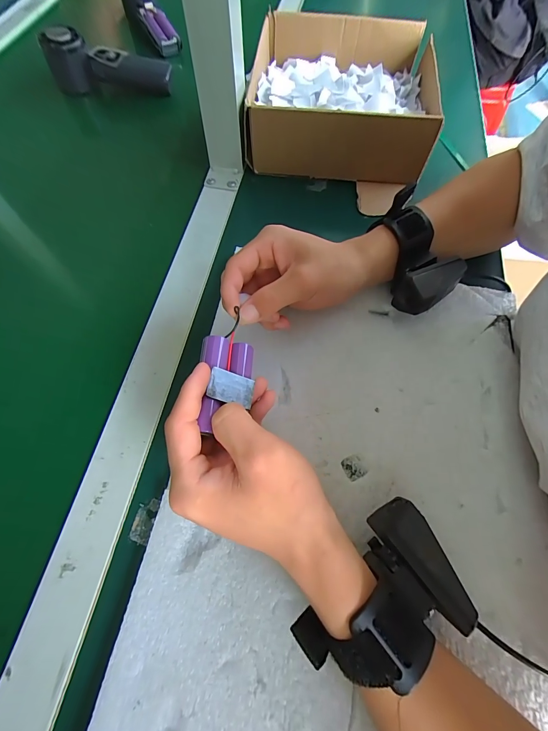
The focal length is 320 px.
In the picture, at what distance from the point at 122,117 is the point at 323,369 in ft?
1.701

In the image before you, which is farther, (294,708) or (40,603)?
(40,603)

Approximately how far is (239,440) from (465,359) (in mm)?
225

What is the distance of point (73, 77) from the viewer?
438mm

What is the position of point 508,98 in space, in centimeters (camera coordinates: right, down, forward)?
(77.8, -88.5, 105.6)

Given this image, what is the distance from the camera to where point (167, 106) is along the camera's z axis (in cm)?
47.2

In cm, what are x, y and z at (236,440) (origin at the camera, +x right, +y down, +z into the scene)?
(-1.9, 3.8, 15.9)

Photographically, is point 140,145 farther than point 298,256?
Yes

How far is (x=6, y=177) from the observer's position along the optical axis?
0.533m

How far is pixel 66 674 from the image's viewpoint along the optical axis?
199 mm

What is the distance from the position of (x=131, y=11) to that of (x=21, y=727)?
0.867 meters

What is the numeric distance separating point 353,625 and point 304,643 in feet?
0.106

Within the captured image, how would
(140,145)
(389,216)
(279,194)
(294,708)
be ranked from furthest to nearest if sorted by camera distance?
(140,145)
(279,194)
(389,216)
(294,708)

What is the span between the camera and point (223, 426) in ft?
0.539

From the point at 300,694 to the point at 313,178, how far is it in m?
0.457

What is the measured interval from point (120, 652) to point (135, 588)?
3.2 centimetres

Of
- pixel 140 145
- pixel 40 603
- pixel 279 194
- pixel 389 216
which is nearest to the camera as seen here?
pixel 40 603

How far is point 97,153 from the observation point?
535mm

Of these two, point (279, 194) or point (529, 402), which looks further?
point (279, 194)

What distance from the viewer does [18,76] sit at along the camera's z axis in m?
0.425

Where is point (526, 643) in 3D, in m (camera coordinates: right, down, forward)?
(0.159, 0.175, 0.201)

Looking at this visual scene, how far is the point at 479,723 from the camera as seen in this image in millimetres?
145

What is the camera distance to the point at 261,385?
8.88 inches
